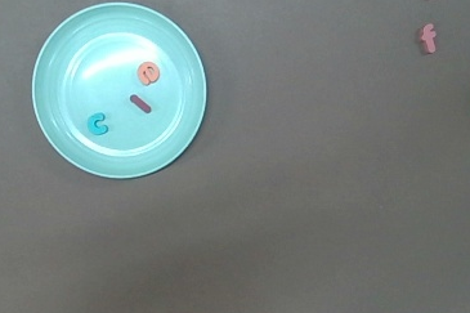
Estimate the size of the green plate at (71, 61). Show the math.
True span ≈ 19.8 cm
Edges: (119, 3), (119, 178)
Apparent span = 178 - 3 = 175 px
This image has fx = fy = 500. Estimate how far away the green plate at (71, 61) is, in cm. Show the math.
Depth = focal length × true span / apparent span = 500 × 19.8 / 175 = 56.6 cm
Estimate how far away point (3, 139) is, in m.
0.59
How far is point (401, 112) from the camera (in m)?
0.60
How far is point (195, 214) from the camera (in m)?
0.61
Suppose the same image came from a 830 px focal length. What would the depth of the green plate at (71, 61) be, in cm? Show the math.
Depth = focal length × true span / apparent span = 830 × 19.8 / 175 = 93.9 cm
